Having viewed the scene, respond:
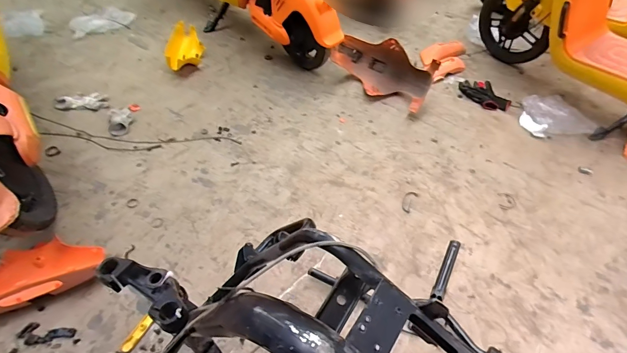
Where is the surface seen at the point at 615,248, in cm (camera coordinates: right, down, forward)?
(92.4, 22.2, 105.1)

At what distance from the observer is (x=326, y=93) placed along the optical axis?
4.790ft

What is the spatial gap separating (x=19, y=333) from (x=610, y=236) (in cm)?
161.7

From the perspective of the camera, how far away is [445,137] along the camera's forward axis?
4.422 feet

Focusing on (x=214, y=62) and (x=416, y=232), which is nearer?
(x=416, y=232)

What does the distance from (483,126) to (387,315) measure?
1294mm

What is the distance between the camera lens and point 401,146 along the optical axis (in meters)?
1.29

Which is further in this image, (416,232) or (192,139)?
(192,139)

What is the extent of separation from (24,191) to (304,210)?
729mm

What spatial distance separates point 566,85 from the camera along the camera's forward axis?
1.66 meters

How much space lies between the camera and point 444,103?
148.6cm

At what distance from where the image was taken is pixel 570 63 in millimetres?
1396

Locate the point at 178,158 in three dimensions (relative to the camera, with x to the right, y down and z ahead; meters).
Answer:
(-0.453, -0.062, 1.156)

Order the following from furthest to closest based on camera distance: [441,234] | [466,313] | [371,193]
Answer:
[371,193] > [441,234] > [466,313]

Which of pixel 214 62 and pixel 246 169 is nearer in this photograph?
pixel 246 169

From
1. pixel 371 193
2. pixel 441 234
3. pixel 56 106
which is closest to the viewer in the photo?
pixel 441 234

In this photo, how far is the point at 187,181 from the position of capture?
3.661 feet

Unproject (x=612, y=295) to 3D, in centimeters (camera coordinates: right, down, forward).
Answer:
(82.7, 32.9, 95.0)

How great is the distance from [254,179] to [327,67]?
2.274ft

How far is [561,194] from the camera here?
1183 mm

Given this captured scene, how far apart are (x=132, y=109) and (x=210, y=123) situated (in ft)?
0.90

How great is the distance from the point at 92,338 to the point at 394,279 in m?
0.74

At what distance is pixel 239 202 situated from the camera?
1.08 metres
